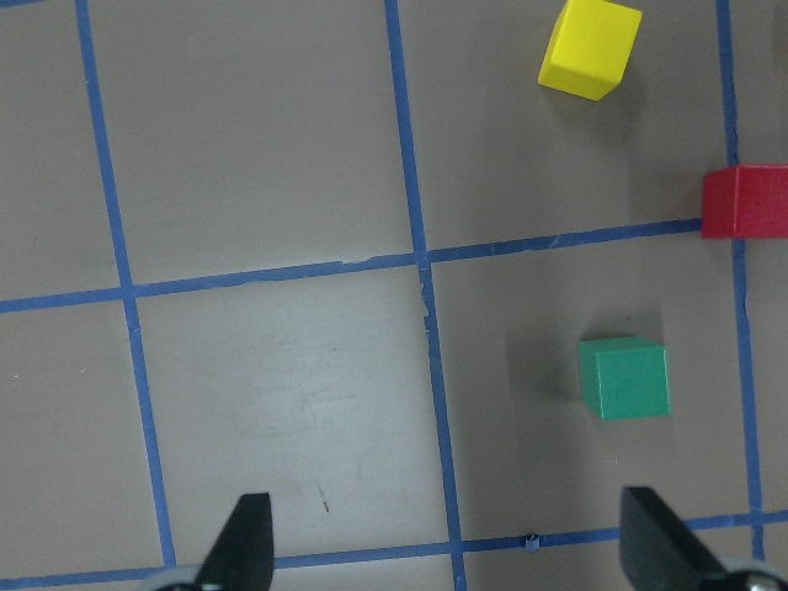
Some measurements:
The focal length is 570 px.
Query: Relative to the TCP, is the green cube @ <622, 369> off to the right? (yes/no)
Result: yes
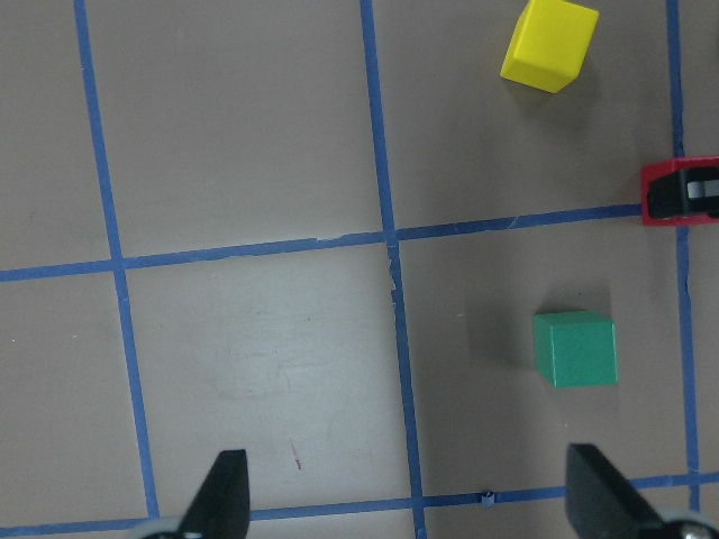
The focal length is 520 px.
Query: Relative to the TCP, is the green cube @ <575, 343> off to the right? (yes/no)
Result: yes
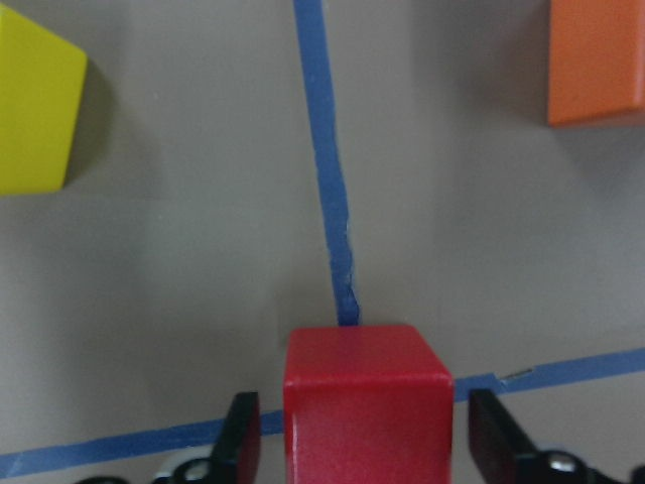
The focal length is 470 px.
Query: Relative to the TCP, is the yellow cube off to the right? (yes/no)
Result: no
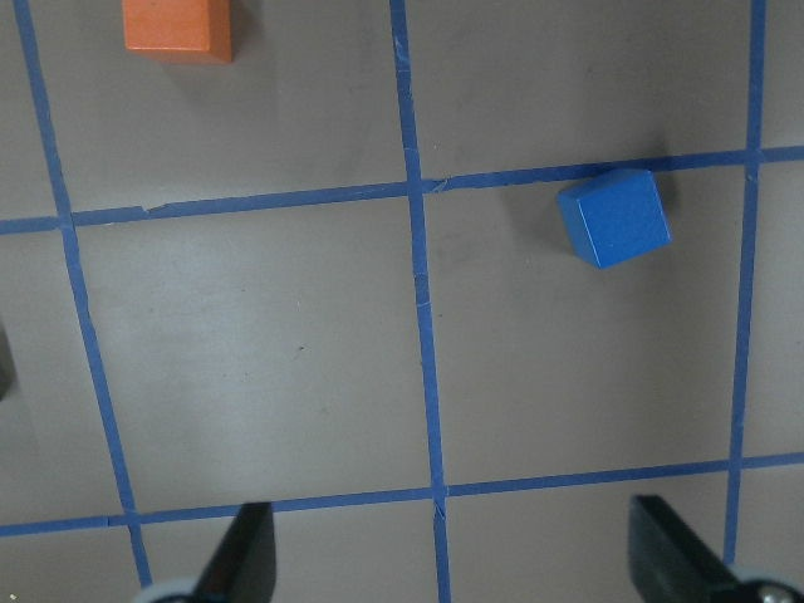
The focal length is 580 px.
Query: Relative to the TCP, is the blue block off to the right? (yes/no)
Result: yes
